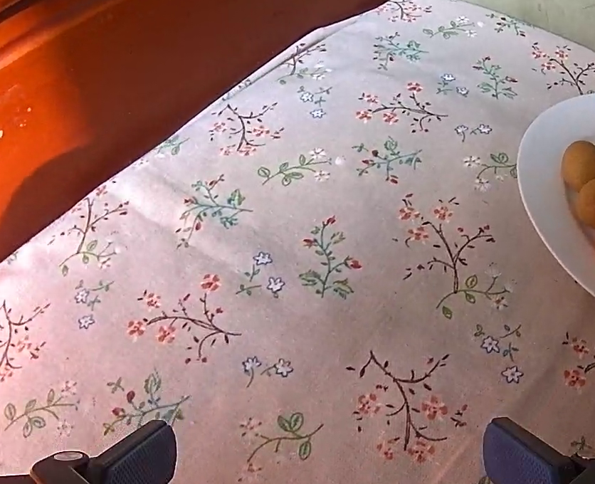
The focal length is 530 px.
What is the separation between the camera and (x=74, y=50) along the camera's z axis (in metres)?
0.288

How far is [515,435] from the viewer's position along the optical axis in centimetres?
11.4

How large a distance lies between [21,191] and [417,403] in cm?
26.6

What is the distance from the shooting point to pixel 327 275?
270 millimetres

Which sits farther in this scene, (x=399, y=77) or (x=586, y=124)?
(x=399, y=77)

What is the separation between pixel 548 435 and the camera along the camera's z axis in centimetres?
19.8

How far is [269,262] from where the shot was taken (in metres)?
0.279

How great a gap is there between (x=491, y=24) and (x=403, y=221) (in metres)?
0.234

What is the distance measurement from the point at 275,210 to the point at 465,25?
249 millimetres

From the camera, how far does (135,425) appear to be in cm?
22.6

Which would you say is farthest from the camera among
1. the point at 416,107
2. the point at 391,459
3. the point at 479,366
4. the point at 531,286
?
the point at 416,107

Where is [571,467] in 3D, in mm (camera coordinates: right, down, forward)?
(55, 44, 89)

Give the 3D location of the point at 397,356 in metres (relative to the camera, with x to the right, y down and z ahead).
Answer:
(0.045, 0.052, 0.234)

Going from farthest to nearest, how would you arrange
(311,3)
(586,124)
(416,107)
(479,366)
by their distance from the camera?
1. (311,3)
2. (416,107)
3. (586,124)
4. (479,366)

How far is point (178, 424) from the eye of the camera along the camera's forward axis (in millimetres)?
224

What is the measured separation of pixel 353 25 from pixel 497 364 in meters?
0.320

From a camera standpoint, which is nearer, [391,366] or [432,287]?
[391,366]

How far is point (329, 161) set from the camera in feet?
1.074

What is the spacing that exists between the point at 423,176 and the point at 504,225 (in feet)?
0.196

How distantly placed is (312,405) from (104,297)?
0.432ft

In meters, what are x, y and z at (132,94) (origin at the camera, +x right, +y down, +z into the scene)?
(-0.111, -0.100, 0.336)

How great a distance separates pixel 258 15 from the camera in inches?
14.92

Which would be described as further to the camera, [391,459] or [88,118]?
[88,118]
